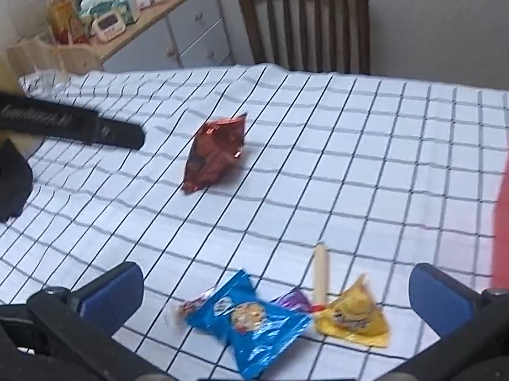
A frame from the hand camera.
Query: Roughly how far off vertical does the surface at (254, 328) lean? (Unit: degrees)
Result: 78
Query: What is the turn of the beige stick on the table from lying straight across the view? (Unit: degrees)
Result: 81
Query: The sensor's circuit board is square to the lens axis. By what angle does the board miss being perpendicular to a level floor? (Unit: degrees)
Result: 42
